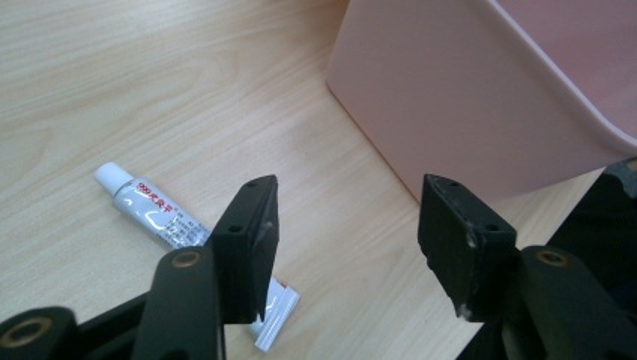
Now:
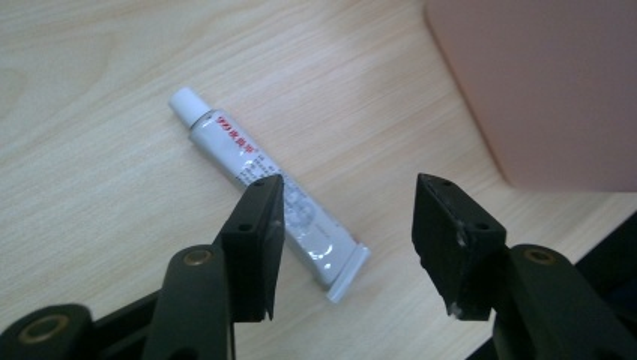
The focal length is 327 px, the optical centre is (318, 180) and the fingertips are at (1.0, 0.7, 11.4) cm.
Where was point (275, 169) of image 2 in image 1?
[194, 224]
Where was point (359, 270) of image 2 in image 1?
[292, 317]
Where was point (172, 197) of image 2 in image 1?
[98, 264]
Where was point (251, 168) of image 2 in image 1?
[171, 225]
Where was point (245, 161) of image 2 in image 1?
[165, 219]
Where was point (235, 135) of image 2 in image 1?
[154, 197]
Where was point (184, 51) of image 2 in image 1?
[113, 136]
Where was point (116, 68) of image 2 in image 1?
[51, 156]
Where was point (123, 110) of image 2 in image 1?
[54, 190]
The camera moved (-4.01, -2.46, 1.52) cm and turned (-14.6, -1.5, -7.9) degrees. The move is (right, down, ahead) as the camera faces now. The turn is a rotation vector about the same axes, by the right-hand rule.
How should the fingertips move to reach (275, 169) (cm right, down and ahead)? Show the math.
Match in image 1: (194, 224)
Lens distortion: small
With the camera's turn undone = (194, 224) rotated by (14.6, 1.5, 7.9) degrees = (204, 124)
Parallax in x = 204 − 275 = -71 px
Pixels from centre = 204 − 318 = -114 px
Depth = (focal length × move right − pixels from centre × move ahead) / parallax = (327 × (-4.01) − (-114) × 1.52) / (-71) = (-1311.27 − (-173.28)) / (-71) = -1137.99 / (-71) = 16.0 cm
Right of the camera = (x − centre x) × depth / focal length = (275 − 318) × 16.0 / 327 = -2.1 cm
Down from the camera = (y − centre y) × depth / focal length = (169 − 180) × 16.0 / 327 = -0.5 cm
Offset = (right, down, depth) − fingertips = (-2.1, -0.5, 16.0) − (1.0, 0.7, 11.4) = (-3.1, -1.2, 4.6) cm
Between the fingers? no
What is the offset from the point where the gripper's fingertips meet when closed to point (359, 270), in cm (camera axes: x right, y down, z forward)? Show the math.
Match in image 1: (292, 317)
Lens distortion: small
With the camera's turn undone = (292, 317) rotated by (14.6, 1.5, 7.9) degrees = (290, 223)
Parallax in x = 290 − 359 = -69 px
Pixels from centre = 290 − 318 = -28 px
Depth = (focal length × move right − pixels from centre × move ahead) / parallax = (327 × (-4.01) − (-28) × 1.52) / (-69) = (-1311.27 − (-42.56)) / (-69) = -1268.71 / (-69) = 18.4 cm
Right of the camera = (x − centre x) × depth / focal length = (359 − 318) × 18.4 / 327 = 2.3 cm
Down from the camera = (y − centre y) × depth / focal length = (270 − 180) × 18.4 / 327 = 5.1 cm
Offset = (right, down, depth) − fingertips = (2.3, 5.1, 18.4) − (1.0, 0.7, 11.4) = (1.3, 4.4, 7.0) cm
Between the fingers? no
